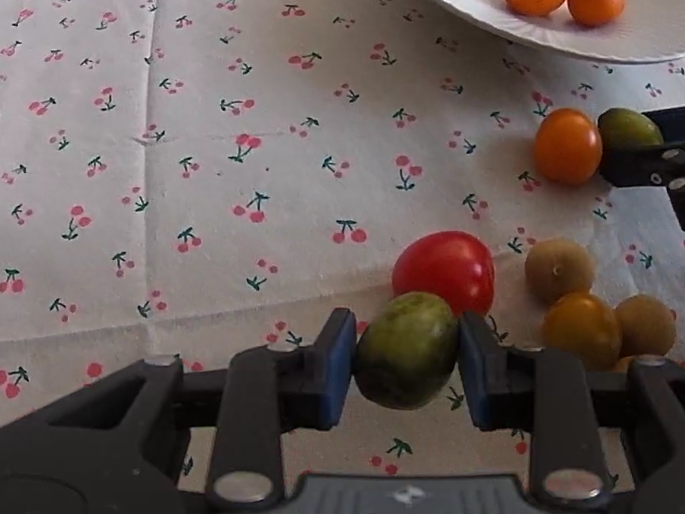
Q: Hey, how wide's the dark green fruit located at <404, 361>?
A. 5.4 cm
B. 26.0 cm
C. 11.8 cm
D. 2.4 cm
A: D
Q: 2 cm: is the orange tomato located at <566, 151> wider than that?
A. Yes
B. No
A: A
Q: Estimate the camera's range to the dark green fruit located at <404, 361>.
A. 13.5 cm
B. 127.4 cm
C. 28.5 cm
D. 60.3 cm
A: A
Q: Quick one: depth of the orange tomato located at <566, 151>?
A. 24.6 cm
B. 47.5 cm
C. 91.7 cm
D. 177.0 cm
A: A
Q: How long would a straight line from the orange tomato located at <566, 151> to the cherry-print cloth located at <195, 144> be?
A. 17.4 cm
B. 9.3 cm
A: A
